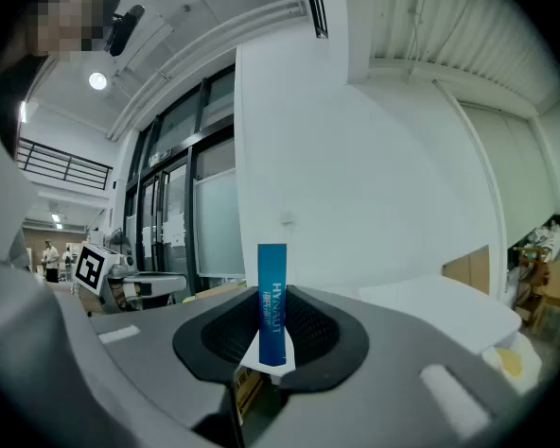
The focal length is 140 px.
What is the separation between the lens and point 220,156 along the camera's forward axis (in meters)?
1.744

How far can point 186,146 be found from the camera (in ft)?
5.845

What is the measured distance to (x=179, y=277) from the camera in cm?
20.7

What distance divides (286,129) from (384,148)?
2.609 feet

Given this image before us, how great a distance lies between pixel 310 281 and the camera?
92.6 cm

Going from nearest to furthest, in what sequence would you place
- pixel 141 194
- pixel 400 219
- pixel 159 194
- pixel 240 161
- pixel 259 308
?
pixel 259 308 < pixel 400 219 < pixel 240 161 < pixel 159 194 < pixel 141 194

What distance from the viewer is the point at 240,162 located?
1.148 m

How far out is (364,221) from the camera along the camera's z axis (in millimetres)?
868

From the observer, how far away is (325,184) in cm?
95.4

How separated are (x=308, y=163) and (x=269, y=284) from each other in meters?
1.049

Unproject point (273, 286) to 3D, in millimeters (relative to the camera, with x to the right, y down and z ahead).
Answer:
(-4, 47, 102)

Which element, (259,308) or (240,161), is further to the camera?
(240,161)

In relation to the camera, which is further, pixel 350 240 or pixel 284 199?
pixel 284 199

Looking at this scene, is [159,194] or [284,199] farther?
[159,194]

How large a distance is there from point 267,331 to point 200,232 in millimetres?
1863

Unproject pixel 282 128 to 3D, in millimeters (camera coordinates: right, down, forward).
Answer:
(29, -827, 1084)

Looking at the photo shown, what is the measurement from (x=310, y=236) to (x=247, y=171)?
2.409ft

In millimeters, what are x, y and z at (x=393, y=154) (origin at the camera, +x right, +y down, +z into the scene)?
(846, -498, 833)

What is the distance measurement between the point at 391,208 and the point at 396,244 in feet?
0.783

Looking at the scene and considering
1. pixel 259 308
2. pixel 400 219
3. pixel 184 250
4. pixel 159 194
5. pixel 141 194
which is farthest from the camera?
pixel 141 194

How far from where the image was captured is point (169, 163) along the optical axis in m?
1.954

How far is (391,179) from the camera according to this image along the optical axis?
83.4cm

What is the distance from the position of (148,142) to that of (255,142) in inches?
137.08
